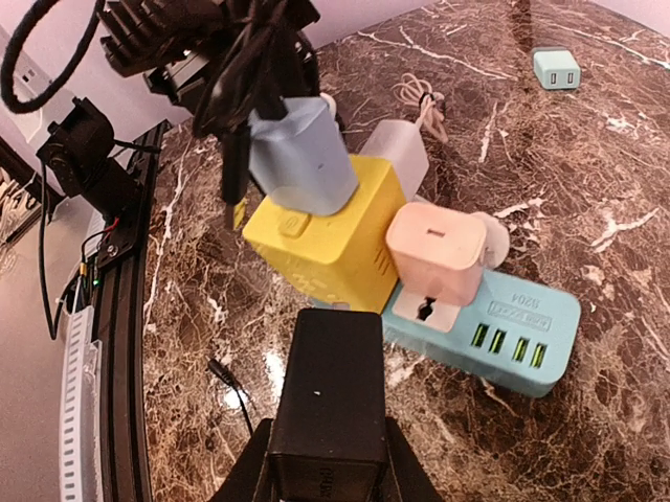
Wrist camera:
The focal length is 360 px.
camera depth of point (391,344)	8.1 inches.
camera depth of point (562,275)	7.3 inches.
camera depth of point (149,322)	11.5 inches.
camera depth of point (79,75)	17.9 inches.
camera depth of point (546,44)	12.5 inches.
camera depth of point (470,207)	9.4 inches.
